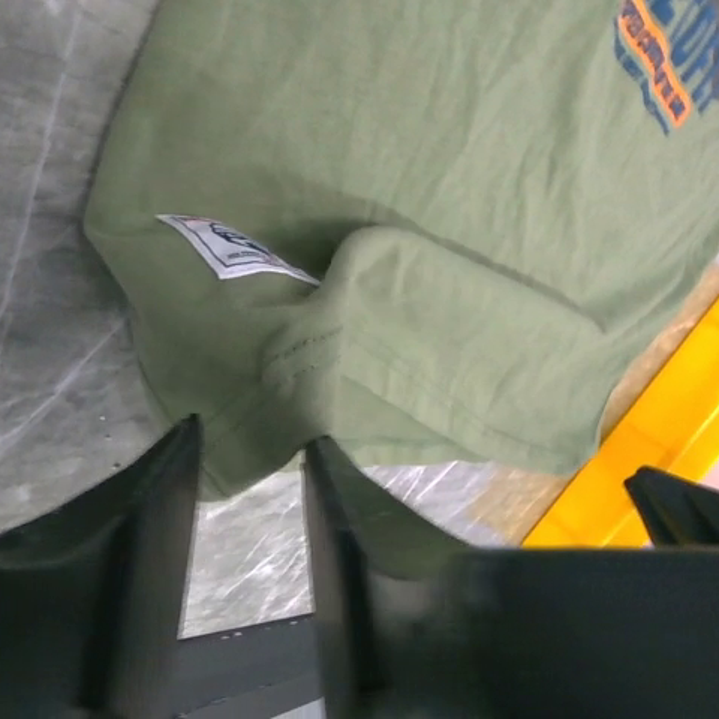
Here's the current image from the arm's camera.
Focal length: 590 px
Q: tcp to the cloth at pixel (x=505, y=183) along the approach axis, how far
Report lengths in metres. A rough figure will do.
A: 0.15
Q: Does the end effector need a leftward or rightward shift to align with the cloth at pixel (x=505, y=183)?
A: right
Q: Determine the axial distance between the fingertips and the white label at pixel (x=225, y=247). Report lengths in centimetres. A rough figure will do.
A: 5
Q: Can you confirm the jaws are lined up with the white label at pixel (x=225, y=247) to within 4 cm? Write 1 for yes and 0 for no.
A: 1
